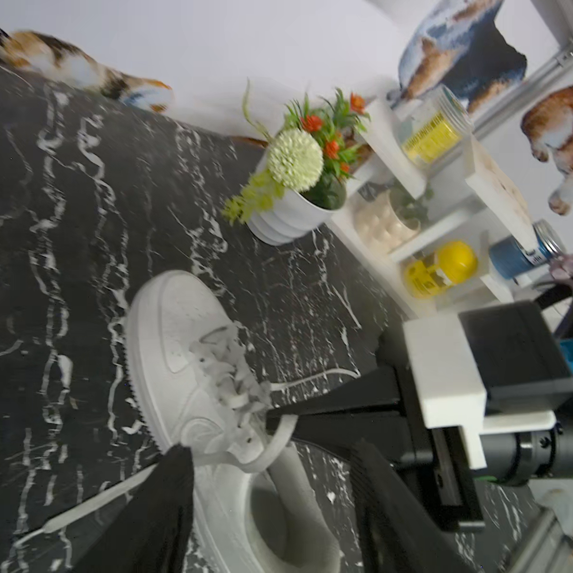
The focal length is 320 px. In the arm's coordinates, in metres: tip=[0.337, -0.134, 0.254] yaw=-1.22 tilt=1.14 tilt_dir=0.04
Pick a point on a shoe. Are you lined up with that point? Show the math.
Shoe: at (204, 400)
Where the gripper would land if it went straight down: (108, 486)
Offset right in the image ≈ 0.047 m
Offset up in the image ≈ 0.057 m
Image right, in the arm's axes = (cos(yaw), sin(yaw)) = (cos(-1.22), sin(-1.22)) = (0.344, -0.939)
Image up, in the arm's axes = (-sin(yaw), cos(yaw)) = (0.939, 0.344)
Move = offset right × image right + offset up × image up = 0.047 × (0.344, -0.939) + 0.057 × (0.939, 0.344) = (0.070, -0.025) m
New position = tip + move = (0.337, -0.134) + (0.070, -0.025) = (0.407, -0.159) m
Length of the move = √(0.070² + (-0.025)²) = 0.074 m
Lined up (within 0.02 m)? 0.074 ≥ 0.02, so no
